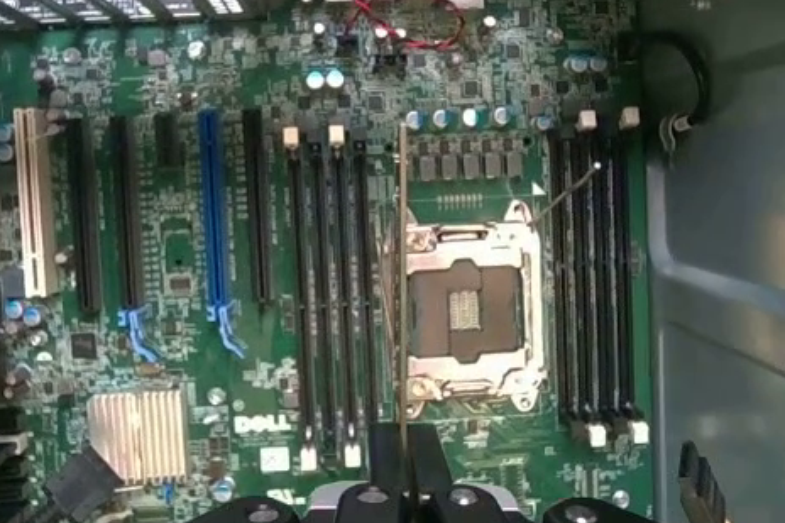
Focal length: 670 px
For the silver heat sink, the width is 4.6 centimeters.
